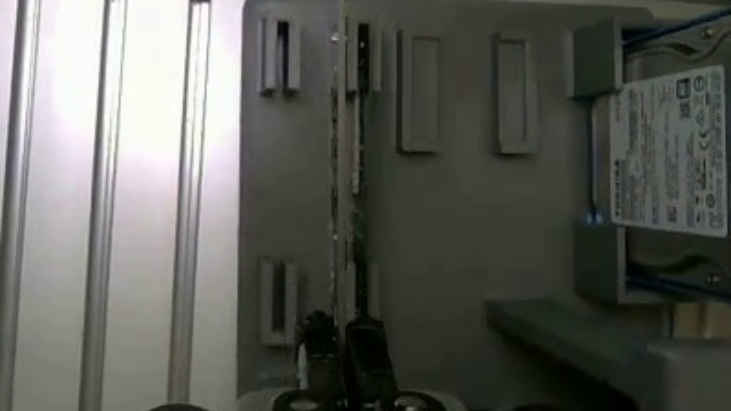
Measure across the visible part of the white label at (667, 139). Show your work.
Actual span ≈ 6.0 cm
Endpoints: (665, 75), (670, 228)
Span in pixels = √((670 − 665)² + (228 − 75)²) = 153 px
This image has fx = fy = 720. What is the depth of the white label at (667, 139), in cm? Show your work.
Depth = focal length × actual span ÷ span in pixels = 720 × 6.0 ÷ 153 = 28.2 cm
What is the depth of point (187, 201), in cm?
33.4
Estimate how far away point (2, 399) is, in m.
0.318
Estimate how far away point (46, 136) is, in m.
0.329
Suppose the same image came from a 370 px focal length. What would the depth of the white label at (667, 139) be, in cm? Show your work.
Depth = focal length × actual span ÷ span in pixels = 370 × 6.0 ÷ 153 = 14.5 cm
